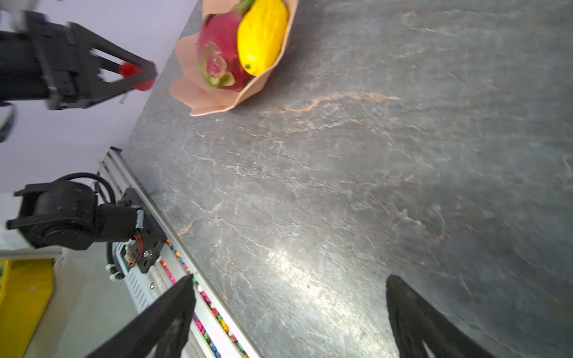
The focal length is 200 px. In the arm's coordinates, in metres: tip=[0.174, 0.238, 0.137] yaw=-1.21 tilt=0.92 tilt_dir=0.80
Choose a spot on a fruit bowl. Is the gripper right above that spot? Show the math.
Fruit bowl: at (207, 101)
Spot straight below the gripper: (349, 266)
Gap right in the picture ≈ -0.198 m
Gap up in the picture ≈ 0.234 m
Picture right, in the arm's axes = (cos(yaw), sin(yaw)) = (cos(-1.21), sin(-1.21)) = (0.353, -0.936)
Picture up, in the arm's axes = (-sin(yaw), cos(yaw)) = (0.936, 0.353)
Move = gap right × picture right + gap up × picture up = -0.198 × (0.353, -0.936) + 0.234 × (0.936, 0.353) = (0.149, 0.268) m
New position = tip + move = (0.174, 0.238) + (0.149, 0.268) = (0.323, 0.506) m
Length of the move = √(0.149² + 0.268²) = 0.307 m
Lined up (within 0.02 m)? 0.307 ≥ 0.02, so no
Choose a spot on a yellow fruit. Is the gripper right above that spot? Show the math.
Yellow fruit: at (263, 24)
Spot straight below the gripper: (349, 266)
Gap right in the picture ≈ -0.058 m
Gap up in the picture ≈ 0.262 m
Picture right, in the arm's axes = (cos(yaw), sin(yaw)) = (cos(-1.21), sin(-1.21)) = (0.353, -0.936)
Picture up, in the arm's axes = (-sin(yaw), cos(yaw)) = (0.936, 0.353)
Move = gap right × picture right + gap up × picture up = -0.058 × (0.353, -0.936) + 0.262 × (0.936, 0.353) = (0.225, 0.147) m
New position = tip + move = (0.174, 0.238) + (0.225, 0.147) = (0.399, 0.385) m
Length of the move = √(0.225² + 0.147²) = 0.269 m
Lined up (within 0.02 m)? 0.269 ≥ 0.02, so no
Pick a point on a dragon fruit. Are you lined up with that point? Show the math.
Dragon fruit: at (223, 73)
Spot straight below the gripper: (349, 266)
Gap right in the picture ≈ -0.134 m
Gap up in the picture ≈ 0.236 m
Picture right, in the arm's axes = (cos(yaw), sin(yaw)) = (cos(-1.21), sin(-1.21)) = (0.353, -0.936)
Picture up, in the arm's axes = (-sin(yaw), cos(yaw)) = (0.936, 0.353)
Move = gap right × picture right + gap up × picture up = -0.134 × (0.353, -0.936) + 0.236 × (0.936, 0.353) = (0.174, 0.209) m
New position = tip + move = (0.174, 0.238) + (0.174, 0.209) = (0.348, 0.447) m
Length of the move = √(0.174² + 0.209²) = 0.272 m
Lined up (within 0.02 m)? 0.272 ≥ 0.02, so no
